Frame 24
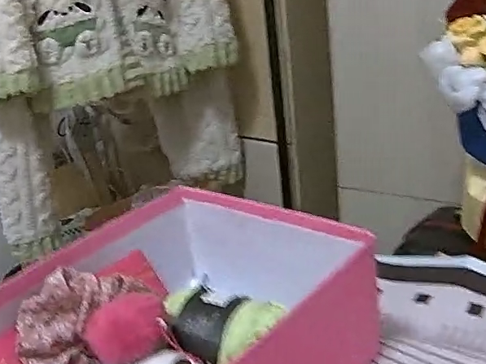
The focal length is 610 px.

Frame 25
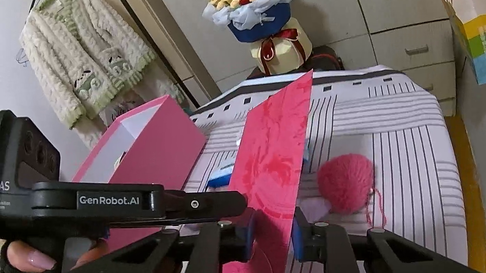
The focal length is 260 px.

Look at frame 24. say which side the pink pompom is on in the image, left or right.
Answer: left
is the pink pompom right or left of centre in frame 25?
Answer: right
